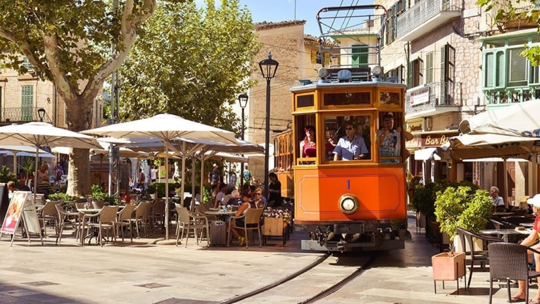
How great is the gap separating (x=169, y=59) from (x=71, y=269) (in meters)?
19.3

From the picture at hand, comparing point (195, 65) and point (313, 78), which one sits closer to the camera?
point (195, 65)

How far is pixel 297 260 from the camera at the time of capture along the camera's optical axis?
50.3ft

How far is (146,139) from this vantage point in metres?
20.6

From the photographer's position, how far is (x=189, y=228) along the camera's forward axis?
685 inches

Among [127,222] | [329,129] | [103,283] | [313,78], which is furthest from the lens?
[313,78]

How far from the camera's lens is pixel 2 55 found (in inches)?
880

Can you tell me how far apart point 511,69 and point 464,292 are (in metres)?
18.2

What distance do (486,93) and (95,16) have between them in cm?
1446

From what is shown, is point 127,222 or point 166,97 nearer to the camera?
point 127,222

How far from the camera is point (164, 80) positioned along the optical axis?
103 feet

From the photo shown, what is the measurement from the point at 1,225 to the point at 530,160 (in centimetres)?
1303

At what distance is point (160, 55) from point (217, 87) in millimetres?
2822

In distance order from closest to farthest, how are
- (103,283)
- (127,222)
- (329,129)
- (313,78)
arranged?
(103,283) < (329,129) < (127,222) < (313,78)

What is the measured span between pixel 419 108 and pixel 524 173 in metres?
6.73

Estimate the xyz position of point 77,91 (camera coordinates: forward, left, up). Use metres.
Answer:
(22.52, 5.17, 1.61)

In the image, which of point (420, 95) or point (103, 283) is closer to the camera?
point (103, 283)

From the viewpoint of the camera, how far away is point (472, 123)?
12375 millimetres

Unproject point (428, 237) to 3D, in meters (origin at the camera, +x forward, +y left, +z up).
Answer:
(19.47, -3.68, -1.99)

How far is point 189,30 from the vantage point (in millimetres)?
32781

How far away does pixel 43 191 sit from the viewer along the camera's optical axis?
24.9 m

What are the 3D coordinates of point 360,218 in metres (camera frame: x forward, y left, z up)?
(14.52, -1.57, -1.15)

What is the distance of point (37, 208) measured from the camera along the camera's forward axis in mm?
19125
